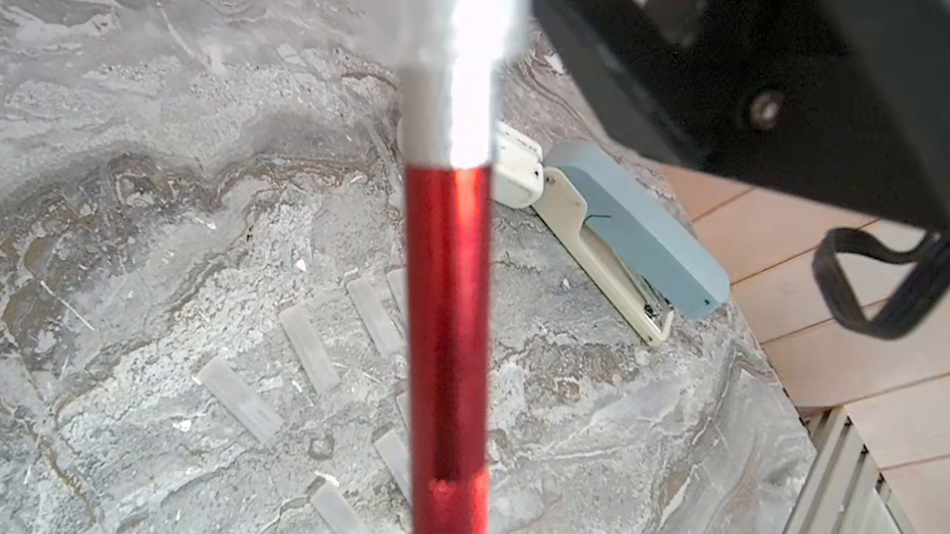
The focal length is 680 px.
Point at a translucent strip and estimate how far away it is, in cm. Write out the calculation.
Position in the image: (236, 395)
Edge pixels: (206, 364), (275, 435)
Apparent size = √((275 - 206)² + (435 - 364)²) = 99 px
Physical size ≈ 4.0 cm
Depth = focal length · physical size / apparent size = 680 · 4.0 / 99 = 27.5 cm
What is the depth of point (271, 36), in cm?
37.6
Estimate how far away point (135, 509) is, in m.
0.256
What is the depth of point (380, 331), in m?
0.344
